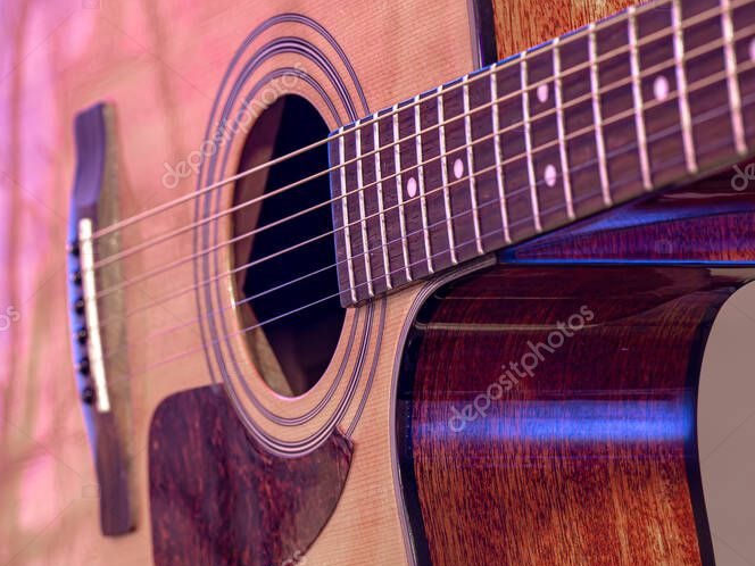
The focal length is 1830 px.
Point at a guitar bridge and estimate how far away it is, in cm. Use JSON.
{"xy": [100, 317], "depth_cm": 71.1}
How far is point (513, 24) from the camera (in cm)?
52.5
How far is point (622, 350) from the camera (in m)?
0.549
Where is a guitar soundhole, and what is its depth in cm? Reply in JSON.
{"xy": [285, 249], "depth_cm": 59.8}
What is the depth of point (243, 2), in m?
0.645
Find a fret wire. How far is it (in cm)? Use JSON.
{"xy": [639, 99], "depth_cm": 45.6}
